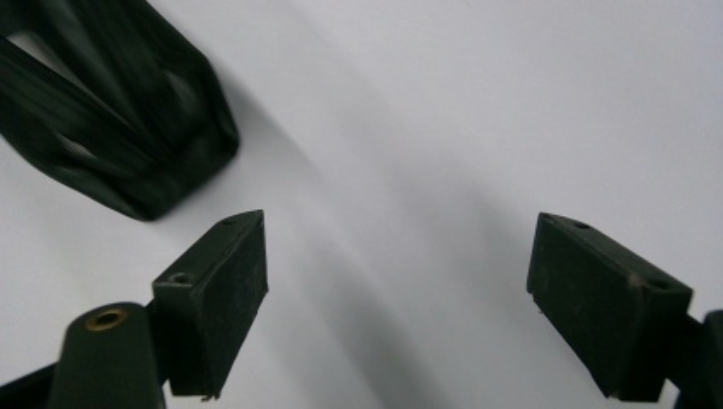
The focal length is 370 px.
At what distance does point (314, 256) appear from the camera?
0.507ft

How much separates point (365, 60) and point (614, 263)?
0.505 ft

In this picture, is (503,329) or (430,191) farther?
(430,191)

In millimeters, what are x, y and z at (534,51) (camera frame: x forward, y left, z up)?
(192, -90, 79)

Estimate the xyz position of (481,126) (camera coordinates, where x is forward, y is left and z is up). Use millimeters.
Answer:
(176, -57, 37)

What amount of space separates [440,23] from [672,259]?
0.511 ft

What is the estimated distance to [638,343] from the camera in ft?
0.215

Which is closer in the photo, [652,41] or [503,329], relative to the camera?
[503,329]

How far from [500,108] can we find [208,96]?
0.432 ft

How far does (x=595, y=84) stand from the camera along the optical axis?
0.184 m

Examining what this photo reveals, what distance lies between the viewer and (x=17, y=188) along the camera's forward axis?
16.7 centimetres

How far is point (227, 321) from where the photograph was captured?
2.95 inches

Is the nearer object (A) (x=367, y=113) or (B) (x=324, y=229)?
(B) (x=324, y=229)

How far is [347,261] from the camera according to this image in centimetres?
15.4

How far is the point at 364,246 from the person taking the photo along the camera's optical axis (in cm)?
15.6

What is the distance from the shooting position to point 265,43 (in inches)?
7.68

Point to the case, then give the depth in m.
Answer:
[109,109], 0.113 m
